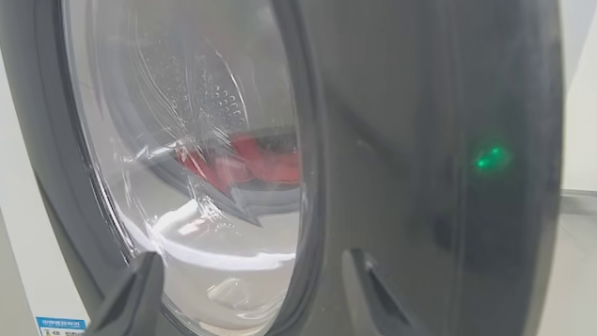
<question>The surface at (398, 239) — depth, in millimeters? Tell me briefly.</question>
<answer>The surface at (398, 239) lies at roughly 114 millimeters from the camera.</answer>
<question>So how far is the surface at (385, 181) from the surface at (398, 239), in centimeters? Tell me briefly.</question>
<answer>Straight-line distance, the surface at (385, 181) to the surface at (398, 239): 1.4 centimeters.</answer>
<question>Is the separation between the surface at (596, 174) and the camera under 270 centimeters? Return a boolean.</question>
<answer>true</answer>
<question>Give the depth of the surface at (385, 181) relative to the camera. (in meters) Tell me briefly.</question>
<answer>In camera coordinates, the surface at (385, 181) has a depth of 0.114 meters.</answer>
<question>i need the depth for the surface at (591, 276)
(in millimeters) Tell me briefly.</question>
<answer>Measured from the camera, the surface at (591, 276) is 969 millimeters away.</answer>
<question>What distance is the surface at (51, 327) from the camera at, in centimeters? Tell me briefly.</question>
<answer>From the viewpoint of this photo, the surface at (51, 327) is 51.7 centimeters away.</answer>
